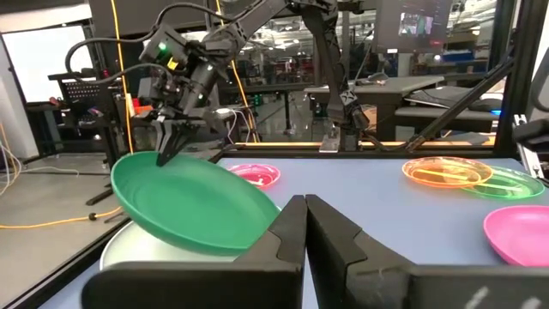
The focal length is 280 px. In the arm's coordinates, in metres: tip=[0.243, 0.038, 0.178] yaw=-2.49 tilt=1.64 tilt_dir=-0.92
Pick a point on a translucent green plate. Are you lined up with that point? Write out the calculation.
Translucent green plate: at (190, 202)
Spot straight below the gripper: below the image
Error right in the image ~ -0.151 m
Error up in the image ~ 0.293 m
Image right, in the arm's axes = (cos(yaw), sin(yaw)) = (cos(-2.49), sin(-2.49)) = (-0.795, -0.606)
Image up, in the arm's axes = (-sin(yaw), cos(yaw)) = (0.606, -0.795)
Move = error right * image right + error up * image up = -0.151 * (-0.795, -0.606) + 0.293 * (0.606, -0.795) = (0.298, -0.141) m
New position = tip + move = (0.243, 0.038) + (0.298, -0.141) = (0.541, -0.103) m
Length of the move = sqrt(0.298**2 + (-0.141)**2) = 0.330 m
Lined up (within 0.02 m)? 0.330 >= 0.02, so no
